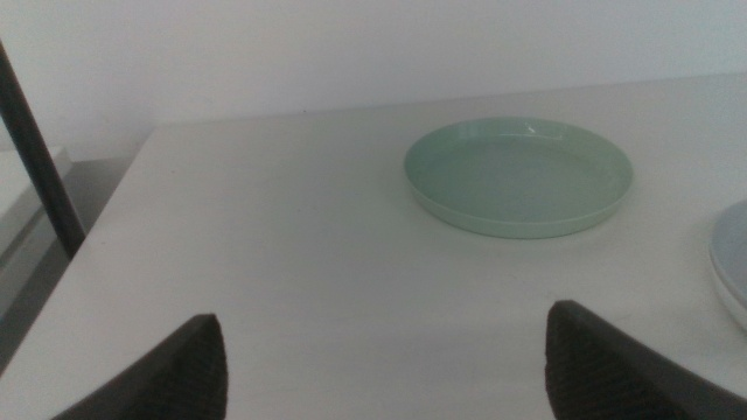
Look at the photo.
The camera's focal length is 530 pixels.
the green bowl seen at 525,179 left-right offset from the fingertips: right by 13.0 centimeters
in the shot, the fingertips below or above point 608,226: below
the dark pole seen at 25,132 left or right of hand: left
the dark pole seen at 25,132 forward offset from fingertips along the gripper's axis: 28.0 centimeters
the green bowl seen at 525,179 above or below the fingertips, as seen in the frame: above
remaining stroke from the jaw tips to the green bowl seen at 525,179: 33.9 centimeters
